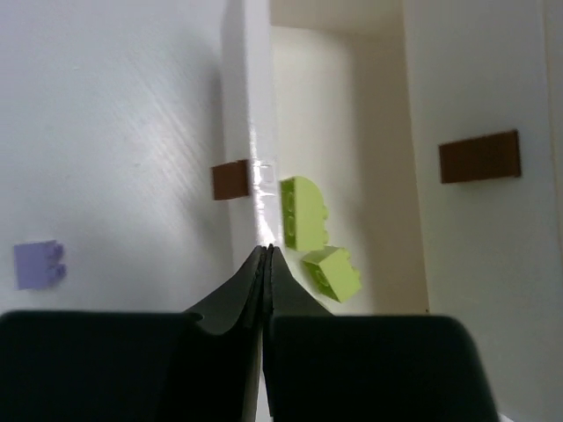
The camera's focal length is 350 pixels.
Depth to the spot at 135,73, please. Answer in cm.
29.1cm
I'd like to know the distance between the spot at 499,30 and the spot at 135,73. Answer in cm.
26.4cm
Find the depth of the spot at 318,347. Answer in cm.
3.2cm
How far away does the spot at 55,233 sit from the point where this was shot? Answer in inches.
10.7in
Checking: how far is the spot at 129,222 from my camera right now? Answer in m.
0.289m
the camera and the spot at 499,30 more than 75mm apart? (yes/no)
yes
